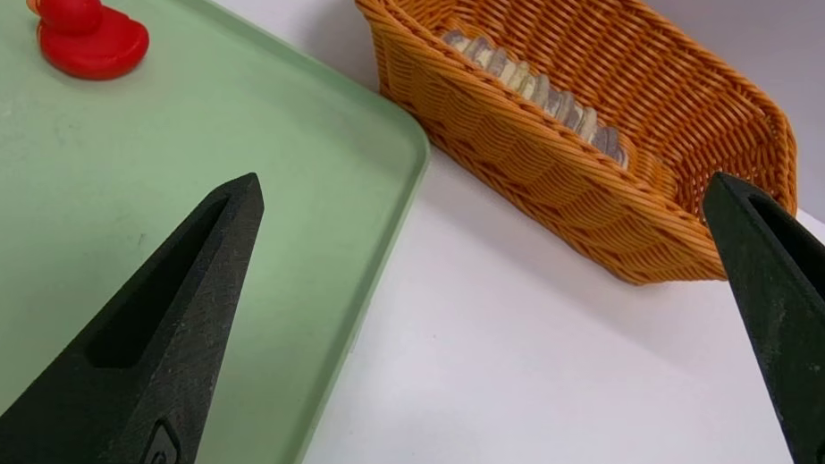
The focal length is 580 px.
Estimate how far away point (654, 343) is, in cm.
36.6
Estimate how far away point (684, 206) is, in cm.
42.9
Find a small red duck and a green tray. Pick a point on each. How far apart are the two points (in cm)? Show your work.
Small red duck: at (94, 41), depth ≈ 28.8 cm
Green tray: at (35, 171), depth ≈ 26.4 cm
Difference across the image ≈ 6.8 cm
Depth difference = 28.8 - 26.4 = 2.4 cm
Total distance = sqrt(difference across the image^2 + depth difference^2) = sqrt(6.8^2 + 2.4^2) = 7.2 cm
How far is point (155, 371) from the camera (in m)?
0.071
